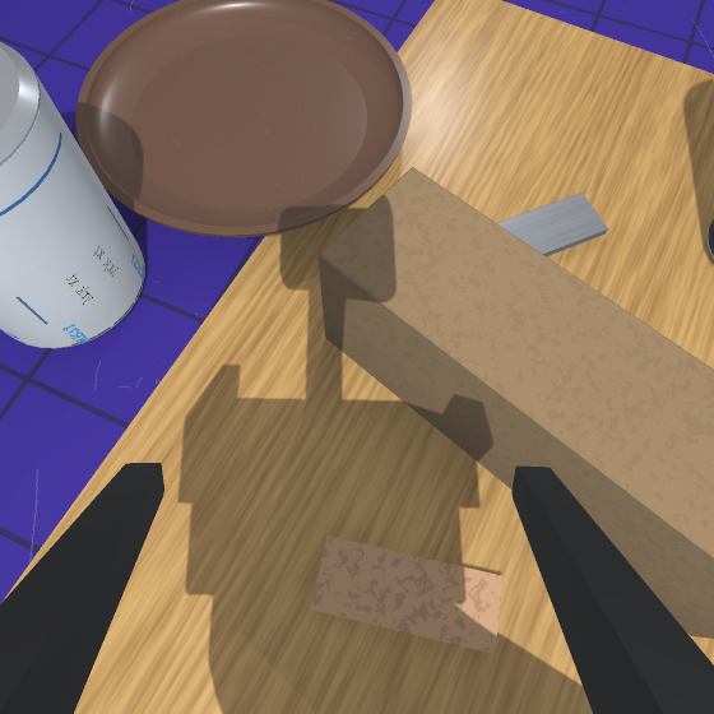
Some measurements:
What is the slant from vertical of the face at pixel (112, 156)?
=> Approximately 62°.
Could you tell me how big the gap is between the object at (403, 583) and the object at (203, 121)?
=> Approximately 14.1cm.
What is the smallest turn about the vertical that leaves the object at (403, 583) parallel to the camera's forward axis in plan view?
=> Approximately 79°.
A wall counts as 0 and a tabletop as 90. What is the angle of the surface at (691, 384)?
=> Approximately 90°.
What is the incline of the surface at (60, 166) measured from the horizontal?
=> Approximately 90°.
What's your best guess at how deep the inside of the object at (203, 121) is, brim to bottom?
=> Approximately 1.4cm.
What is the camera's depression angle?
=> Approximately 67°.
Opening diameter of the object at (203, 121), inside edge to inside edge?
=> Approximately 17.0cm.
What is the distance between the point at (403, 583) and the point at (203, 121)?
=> Approximately 26.0cm.
